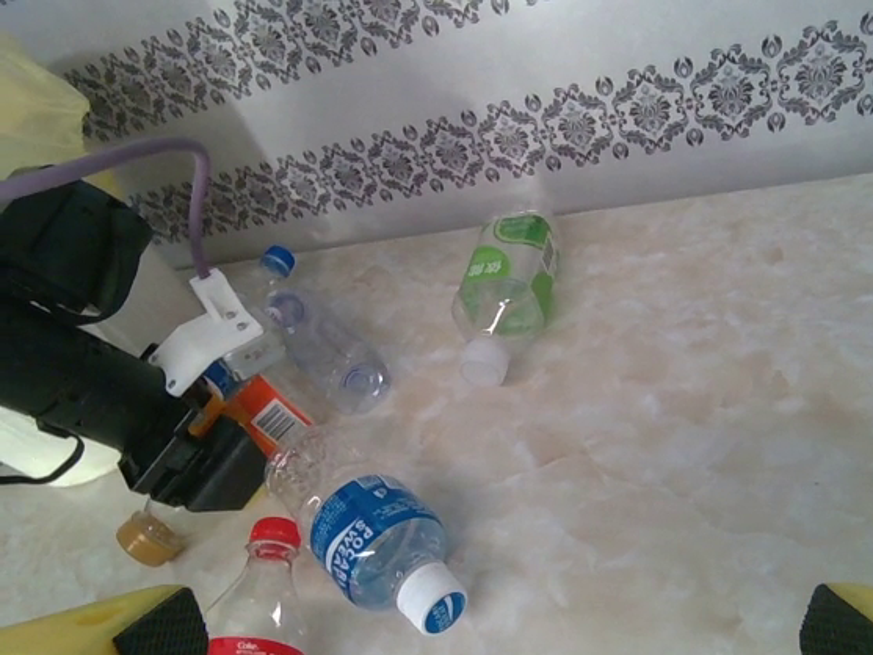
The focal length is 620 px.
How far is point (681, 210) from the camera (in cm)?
49.7
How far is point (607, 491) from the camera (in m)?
0.356
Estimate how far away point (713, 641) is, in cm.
28.3
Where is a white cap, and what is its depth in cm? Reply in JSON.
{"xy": [430, 596], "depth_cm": 30.1}
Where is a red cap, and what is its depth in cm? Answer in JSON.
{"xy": [270, 528], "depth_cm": 37.5}
